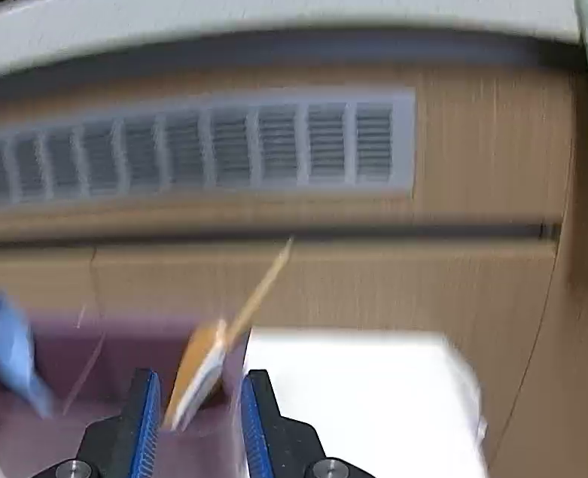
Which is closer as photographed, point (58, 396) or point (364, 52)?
point (58, 396)

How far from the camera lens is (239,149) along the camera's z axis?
1.196 feet

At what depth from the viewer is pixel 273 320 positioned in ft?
1.401

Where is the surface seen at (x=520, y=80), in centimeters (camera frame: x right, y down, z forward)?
(19.3, -12.9, 33.7)

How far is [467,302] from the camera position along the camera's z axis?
1.355 ft

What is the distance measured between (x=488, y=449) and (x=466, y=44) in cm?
44.6

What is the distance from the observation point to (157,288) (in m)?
0.418

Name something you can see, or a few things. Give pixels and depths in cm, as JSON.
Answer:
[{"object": "stone counter", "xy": [169, 2], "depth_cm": 29.6}]

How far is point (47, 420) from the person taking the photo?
0.205 metres

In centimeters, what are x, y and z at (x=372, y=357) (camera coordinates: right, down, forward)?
(7.3, 10.4, 40.3)

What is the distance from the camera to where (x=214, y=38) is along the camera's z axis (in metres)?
0.331

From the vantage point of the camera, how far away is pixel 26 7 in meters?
0.290

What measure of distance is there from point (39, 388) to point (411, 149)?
0.336 meters

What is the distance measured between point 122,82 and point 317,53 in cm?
15.7

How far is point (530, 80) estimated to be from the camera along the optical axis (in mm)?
337

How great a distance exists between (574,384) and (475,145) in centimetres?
31.2

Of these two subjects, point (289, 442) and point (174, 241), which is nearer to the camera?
point (289, 442)

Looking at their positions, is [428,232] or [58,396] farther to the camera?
[428,232]
